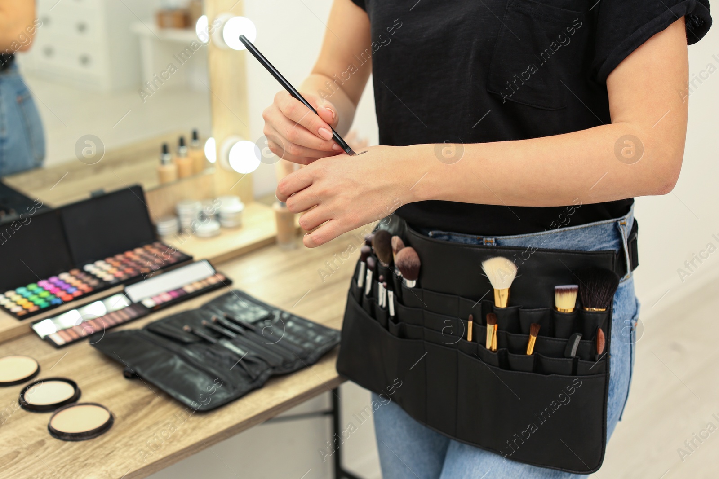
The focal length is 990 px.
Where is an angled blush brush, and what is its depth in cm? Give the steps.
Pixel: (499, 277)
Edges: (498, 256), (504, 306)
Apparent span = √((504 − 498)² + (306 − 256)²) = 50 px
Physical span ≈ 5.5 cm
Distance from the camera = focal length × physical span / apparent span = 990 × 5.5 / 50 = 108.9 cm
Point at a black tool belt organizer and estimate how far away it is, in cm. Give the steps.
Pixel: (477, 375)
Edges: (348, 295), (605, 403)
Apparent span = √((605 − 348)² + (403 − 295)²) = 279 px
Physical span ≈ 30.9 cm
Distance from the camera = focal length × physical span / apparent span = 990 × 30.9 / 279 = 109.6 cm
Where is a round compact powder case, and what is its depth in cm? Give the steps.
Pixel: (80, 421)
Edges: (47, 427), (113, 416)
Apparent span = √((113 − 47)² + (427 − 416)²) = 67 px
Physical span ≈ 7.9 cm
Distance from the camera = focal length × physical span / apparent span = 990 × 7.9 / 67 = 116.7 cm
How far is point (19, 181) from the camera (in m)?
1.467
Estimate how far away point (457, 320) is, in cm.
112.1
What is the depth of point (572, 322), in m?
1.078
